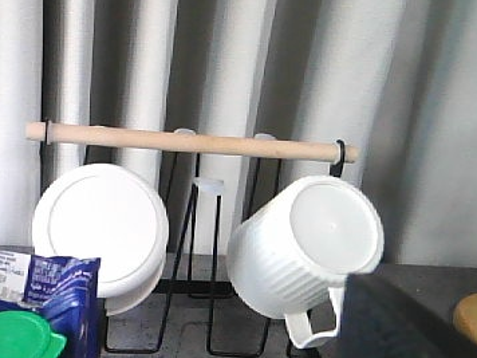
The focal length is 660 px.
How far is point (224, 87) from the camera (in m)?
0.617
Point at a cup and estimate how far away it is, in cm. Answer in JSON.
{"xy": [318, 233], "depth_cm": 42.9}
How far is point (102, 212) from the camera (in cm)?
42.2
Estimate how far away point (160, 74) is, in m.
0.589
